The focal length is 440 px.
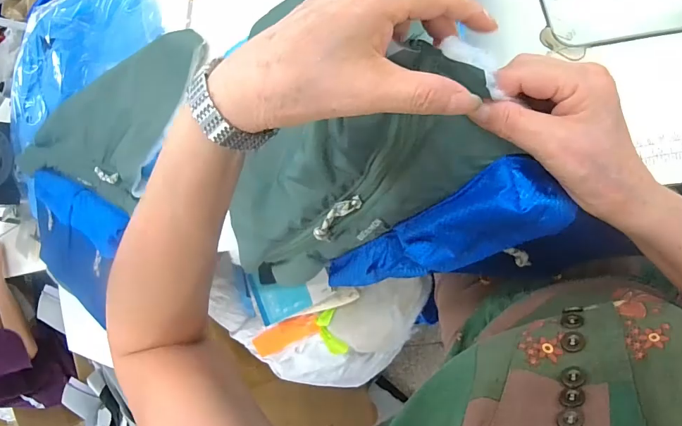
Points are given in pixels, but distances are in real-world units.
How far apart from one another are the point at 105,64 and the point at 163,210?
1.815ft

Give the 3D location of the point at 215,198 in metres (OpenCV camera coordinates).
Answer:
(-0.068, -0.008, 0.230)

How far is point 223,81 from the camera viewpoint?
0.181m

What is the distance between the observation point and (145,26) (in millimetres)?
543

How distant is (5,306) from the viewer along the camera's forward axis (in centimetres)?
85.4

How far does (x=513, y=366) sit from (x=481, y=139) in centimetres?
13.4

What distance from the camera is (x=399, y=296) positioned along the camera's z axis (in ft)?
2.036

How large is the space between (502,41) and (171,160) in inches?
11.01

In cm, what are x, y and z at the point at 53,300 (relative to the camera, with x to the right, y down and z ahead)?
(-69.6, 21.0, 86.5)

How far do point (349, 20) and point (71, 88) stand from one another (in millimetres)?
666

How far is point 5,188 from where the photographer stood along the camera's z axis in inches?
27.85

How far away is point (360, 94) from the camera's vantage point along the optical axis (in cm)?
18.1

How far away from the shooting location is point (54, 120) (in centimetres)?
57.3

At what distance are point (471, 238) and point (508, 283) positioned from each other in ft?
0.674

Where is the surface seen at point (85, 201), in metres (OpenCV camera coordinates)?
(-0.372, -0.015, 0.552)

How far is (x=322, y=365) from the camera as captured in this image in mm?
738

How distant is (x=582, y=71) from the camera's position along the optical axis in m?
0.177

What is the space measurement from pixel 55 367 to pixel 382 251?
109.8cm
